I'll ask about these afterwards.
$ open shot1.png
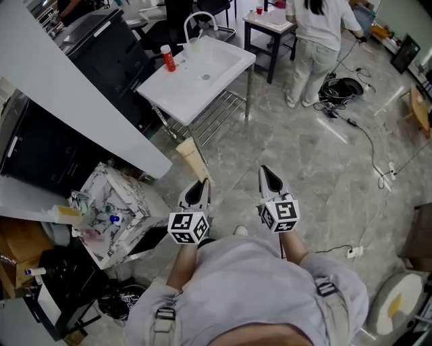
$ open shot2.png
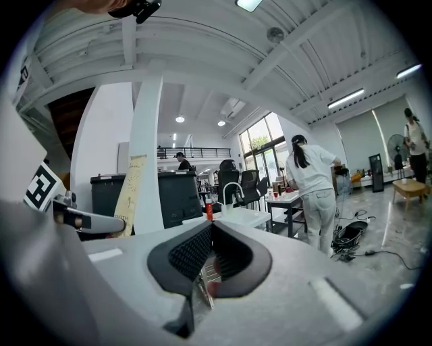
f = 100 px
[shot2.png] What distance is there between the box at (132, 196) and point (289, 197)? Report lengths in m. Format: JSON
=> {"estimate_m": 1.67}
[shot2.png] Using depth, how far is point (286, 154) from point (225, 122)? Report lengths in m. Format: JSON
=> {"estimate_m": 4.46}
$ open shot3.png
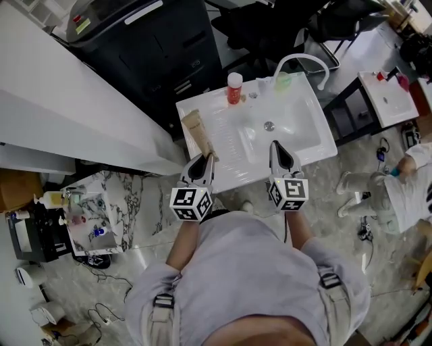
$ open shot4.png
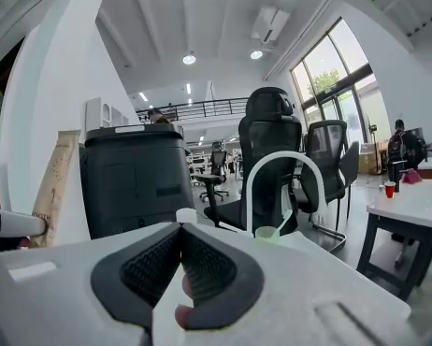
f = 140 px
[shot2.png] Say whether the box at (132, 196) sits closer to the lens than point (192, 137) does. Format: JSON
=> {"estimate": true}
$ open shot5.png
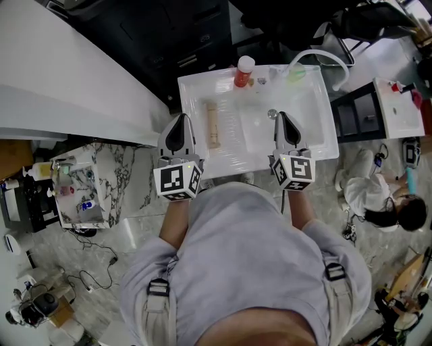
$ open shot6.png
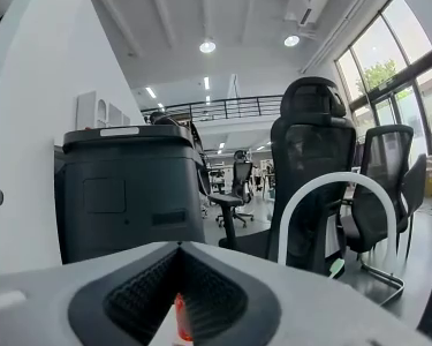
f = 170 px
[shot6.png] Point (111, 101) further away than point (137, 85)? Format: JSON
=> {"estimate": false}
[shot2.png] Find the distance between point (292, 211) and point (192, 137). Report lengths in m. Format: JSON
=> {"estimate_m": 6.58}
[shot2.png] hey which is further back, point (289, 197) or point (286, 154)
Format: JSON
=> {"estimate": "point (286, 154)"}
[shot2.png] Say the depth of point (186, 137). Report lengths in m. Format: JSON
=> {"estimate_m": 6.59}
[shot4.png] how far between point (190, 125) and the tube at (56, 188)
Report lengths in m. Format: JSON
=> {"estimate_m": 5.86}
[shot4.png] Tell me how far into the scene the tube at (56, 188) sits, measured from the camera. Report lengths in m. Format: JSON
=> {"estimate_m": 0.12}
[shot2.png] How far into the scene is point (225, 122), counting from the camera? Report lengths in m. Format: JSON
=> {"estimate_m": 6.77}
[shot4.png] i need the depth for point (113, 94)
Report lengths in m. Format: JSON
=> {"estimate_m": 2.05}
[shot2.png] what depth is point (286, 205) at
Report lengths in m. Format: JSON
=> {"estimate_m": 1.12}
